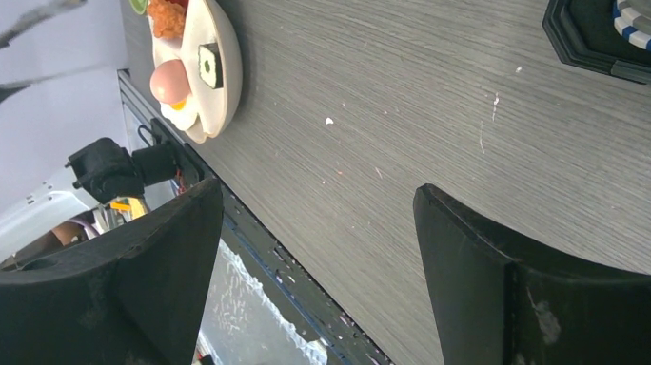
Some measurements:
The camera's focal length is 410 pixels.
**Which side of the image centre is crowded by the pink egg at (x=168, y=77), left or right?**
Left.

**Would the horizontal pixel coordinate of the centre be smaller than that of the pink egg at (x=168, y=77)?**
No.

